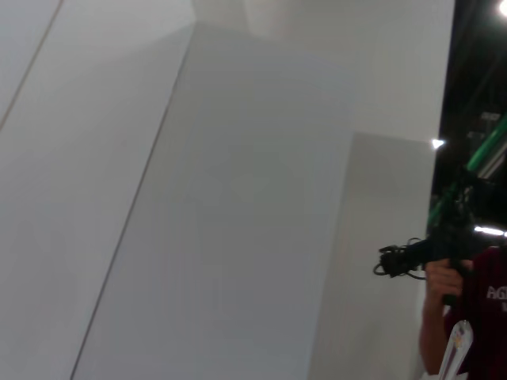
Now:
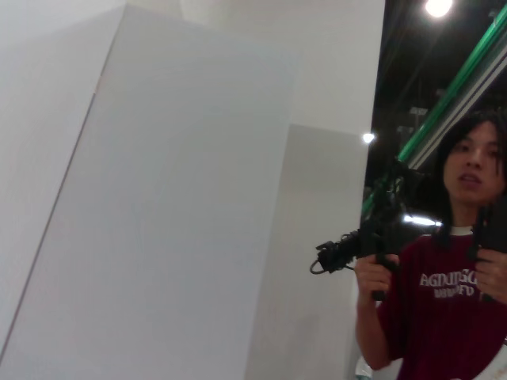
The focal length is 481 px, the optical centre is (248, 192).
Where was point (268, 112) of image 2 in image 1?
[332, 120]
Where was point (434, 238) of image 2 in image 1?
[502, 250]
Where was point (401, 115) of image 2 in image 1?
[471, 120]
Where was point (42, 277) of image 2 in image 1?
[120, 275]
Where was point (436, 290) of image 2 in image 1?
[504, 304]
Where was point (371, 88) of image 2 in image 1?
[438, 93]
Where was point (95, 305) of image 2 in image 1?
[167, 302]
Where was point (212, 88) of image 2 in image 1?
[277, 98]
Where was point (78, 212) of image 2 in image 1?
[152, 215]
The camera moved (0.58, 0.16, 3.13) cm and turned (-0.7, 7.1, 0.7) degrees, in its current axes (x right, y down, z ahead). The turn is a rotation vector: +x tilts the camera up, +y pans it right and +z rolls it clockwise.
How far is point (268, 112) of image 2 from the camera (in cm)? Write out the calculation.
In image 1: (332, 120)
Lens distortion: small
Without the rotation = (332, 120) rotated by (0.7, -7.1, -0.7) degrees = (271, 114)
Disparity in x = 271 - 268 = 3 px, too small to triangulate
Estimated depth: about 99.1 cm
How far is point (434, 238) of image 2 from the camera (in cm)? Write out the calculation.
In image 1: (502, 250)
Lens distortion: small
Without the rotation = (502, 250) rotated by (0.7, -7.1, -0.7) degrees = (430, 238)
Disparity in x = 430 - 434 = -4 px, too small to triangulate
Estimated depth: about 112.7 cm
